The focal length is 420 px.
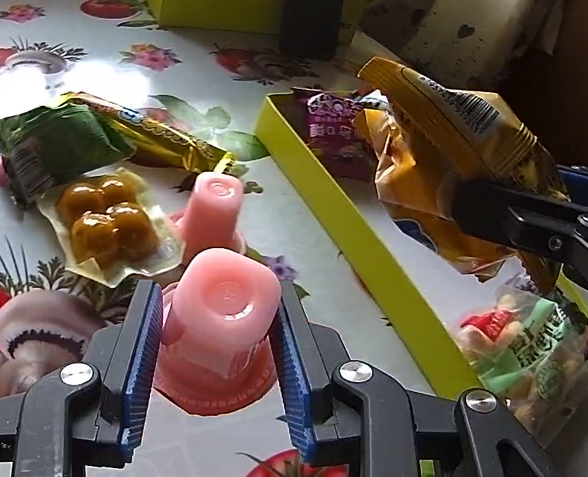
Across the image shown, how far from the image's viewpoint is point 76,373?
7.5 centimetres

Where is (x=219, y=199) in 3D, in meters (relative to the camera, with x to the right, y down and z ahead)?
(-0.036, -0.019, 0.203)

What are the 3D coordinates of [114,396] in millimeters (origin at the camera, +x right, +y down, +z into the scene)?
(-33, 31, 72)

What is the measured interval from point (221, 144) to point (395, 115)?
187 mm

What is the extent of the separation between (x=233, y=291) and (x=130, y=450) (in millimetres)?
45

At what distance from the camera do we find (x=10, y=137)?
19.5 cm

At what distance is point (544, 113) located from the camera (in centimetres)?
91.5

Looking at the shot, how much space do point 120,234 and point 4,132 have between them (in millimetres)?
100

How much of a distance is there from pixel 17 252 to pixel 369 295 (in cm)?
20.0

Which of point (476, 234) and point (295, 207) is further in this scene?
point (295, 207)

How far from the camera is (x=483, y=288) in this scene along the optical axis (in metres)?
0.292

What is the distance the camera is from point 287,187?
0.953ft

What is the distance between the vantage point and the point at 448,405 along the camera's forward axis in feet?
0.269

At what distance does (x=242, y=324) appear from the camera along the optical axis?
97 mm

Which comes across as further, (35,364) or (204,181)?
(204,181)

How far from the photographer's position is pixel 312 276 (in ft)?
0.809

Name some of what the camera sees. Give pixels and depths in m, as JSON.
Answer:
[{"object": "pink jelly cup", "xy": [224, 309], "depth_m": 0.098}, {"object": "green packet", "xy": [56, 144], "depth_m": 0.204}, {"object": "gold bar wrapper", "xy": [166, 137], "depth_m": 0.250}, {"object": "gold bag", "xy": [454, 124], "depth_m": 0.126}, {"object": "yellow tray", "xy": [324, 192], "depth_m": 0.264}]

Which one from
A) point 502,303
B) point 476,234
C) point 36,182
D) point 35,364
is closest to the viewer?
point 476,234
